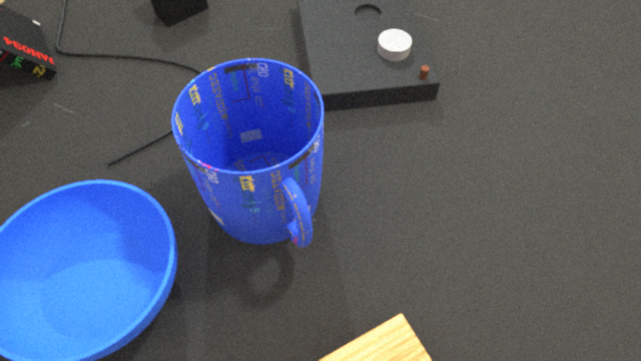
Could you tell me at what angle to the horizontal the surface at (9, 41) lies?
56°
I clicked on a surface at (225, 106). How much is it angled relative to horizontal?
89°
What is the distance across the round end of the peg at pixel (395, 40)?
31 mm
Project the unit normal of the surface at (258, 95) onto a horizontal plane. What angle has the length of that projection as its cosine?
1°
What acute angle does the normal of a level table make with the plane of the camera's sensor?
57°
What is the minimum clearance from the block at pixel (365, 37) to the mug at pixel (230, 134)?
53 mm
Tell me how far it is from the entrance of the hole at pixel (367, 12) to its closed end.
5 mm
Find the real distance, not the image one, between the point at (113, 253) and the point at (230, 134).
127 mm
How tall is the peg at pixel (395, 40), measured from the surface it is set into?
12 mm
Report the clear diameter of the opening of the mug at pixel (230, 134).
94 mm
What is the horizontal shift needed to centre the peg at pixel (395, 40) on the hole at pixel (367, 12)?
60 mm
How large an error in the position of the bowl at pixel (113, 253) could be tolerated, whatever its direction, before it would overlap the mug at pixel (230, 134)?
28 mm
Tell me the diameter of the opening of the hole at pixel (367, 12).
27 mm
